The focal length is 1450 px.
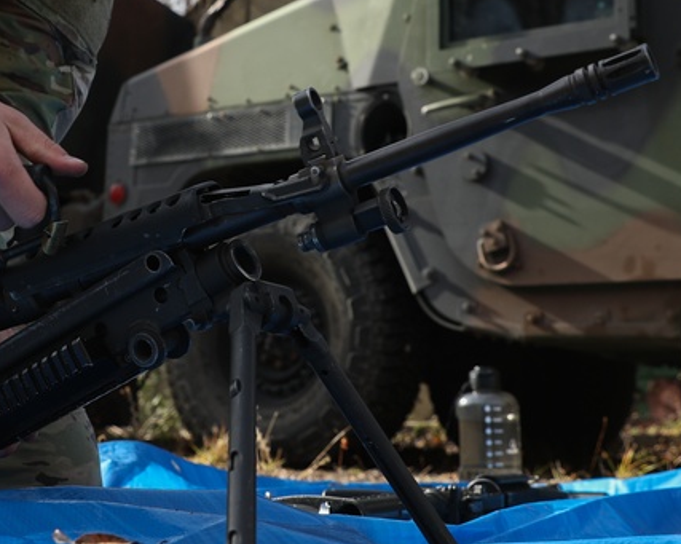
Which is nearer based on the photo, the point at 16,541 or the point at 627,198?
the point at 16,541

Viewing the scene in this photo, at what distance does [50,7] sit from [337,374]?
103 centimetres

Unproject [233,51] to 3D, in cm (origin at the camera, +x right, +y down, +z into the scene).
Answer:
(-37, -76, 497)

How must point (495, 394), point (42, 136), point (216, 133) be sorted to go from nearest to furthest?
point (42, 136)
point (495, 394)
point (216, 133)

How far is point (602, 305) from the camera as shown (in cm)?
433

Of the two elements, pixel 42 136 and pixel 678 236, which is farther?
pixel 678 236

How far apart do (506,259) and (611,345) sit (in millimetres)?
418

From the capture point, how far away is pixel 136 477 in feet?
10.6

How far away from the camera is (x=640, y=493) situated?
2.66m

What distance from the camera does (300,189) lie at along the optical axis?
1.62m

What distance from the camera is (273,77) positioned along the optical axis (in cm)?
488

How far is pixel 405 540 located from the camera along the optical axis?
2313mm

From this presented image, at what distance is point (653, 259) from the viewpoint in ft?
13.8

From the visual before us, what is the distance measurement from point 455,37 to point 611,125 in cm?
56

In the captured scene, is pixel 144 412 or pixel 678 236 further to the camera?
pixel 144 412

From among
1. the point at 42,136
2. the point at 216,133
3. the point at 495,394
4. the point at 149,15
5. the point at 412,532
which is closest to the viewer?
the point at 42,136

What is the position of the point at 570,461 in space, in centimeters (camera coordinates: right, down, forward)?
(81, 67, 531)

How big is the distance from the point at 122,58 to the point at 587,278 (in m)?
2.46

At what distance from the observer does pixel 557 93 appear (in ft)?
5.25

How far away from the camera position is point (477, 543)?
7.80 ft

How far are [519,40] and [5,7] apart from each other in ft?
7.02

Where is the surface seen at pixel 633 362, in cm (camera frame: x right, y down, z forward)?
(102, 31, 517)

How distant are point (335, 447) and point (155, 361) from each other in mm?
3195
